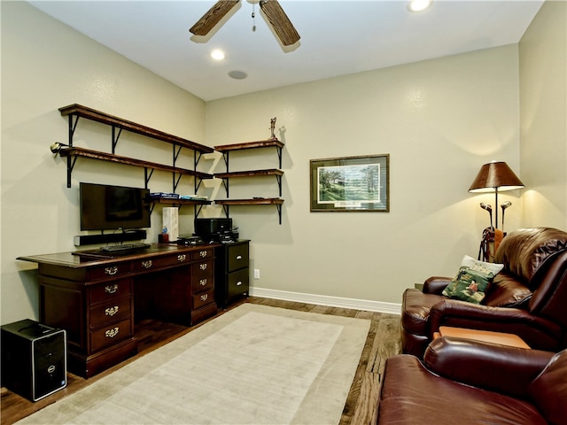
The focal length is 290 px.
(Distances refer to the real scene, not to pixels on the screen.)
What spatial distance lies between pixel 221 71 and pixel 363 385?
139 inches

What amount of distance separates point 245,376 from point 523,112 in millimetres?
3473

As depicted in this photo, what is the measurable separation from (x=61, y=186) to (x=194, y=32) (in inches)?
68.8

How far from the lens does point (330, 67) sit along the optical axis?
3.42m

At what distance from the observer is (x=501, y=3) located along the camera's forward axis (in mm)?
2357

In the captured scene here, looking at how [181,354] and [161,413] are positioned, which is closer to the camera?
[161,413]

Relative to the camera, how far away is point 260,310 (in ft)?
11.2

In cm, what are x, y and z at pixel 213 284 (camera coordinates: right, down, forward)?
(-81, 84, 333)

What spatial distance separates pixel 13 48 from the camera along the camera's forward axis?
220 centimetres

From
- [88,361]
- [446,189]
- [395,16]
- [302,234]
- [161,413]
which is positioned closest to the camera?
[161,413]

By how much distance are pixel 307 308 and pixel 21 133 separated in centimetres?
322

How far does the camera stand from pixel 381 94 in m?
3.42

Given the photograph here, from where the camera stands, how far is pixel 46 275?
86.7 inches

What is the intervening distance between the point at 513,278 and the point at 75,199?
360cm

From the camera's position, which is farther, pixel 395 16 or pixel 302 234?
pixel 302 234

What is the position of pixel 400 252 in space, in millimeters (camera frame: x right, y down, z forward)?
(1369, 470, 3336)

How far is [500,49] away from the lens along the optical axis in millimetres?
2951

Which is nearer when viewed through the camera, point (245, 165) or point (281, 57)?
point (281, 57)

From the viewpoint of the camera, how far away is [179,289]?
3.03m

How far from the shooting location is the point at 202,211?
4289 millimetres

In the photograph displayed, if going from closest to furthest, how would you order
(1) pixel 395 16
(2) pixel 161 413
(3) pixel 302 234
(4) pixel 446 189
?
(2) pixel 161 413, (1) pixel 395 16, (4) pixel 446 189, (3) pixel 302 234

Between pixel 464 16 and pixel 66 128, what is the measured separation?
3.66 meters

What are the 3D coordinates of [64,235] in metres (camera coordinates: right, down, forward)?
(-1.94, 0.20, 2.53)
